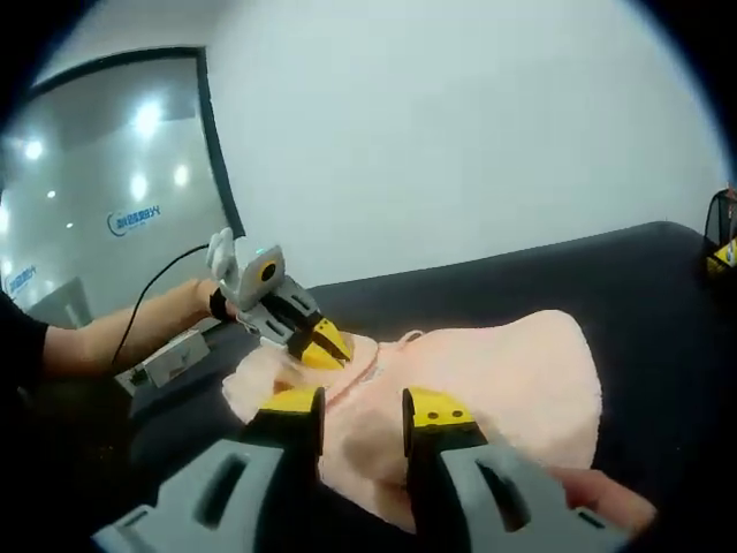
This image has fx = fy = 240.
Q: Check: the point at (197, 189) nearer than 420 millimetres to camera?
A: no
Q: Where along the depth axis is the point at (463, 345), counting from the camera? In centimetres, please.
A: 18.5
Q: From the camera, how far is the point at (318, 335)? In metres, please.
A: 0.276
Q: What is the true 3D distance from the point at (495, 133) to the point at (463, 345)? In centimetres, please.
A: 42.5
